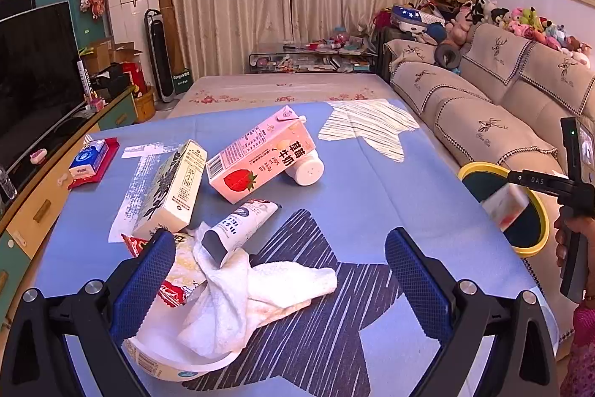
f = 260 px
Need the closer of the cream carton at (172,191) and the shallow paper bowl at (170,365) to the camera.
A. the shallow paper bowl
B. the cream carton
A. the shallow paper bowl

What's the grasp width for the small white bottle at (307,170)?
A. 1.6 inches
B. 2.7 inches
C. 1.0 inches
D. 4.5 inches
A. 1.6 inches

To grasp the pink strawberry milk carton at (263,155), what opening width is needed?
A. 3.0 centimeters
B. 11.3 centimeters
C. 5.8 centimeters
C. 5.8 centimeters

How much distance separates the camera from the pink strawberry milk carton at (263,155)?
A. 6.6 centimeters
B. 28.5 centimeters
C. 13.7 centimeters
B. 28.5 centimeters

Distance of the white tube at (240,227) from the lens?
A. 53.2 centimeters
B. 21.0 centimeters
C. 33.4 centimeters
B. 21.0 centimeters

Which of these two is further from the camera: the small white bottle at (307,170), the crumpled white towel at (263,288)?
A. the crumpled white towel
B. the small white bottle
B. the small white bottle

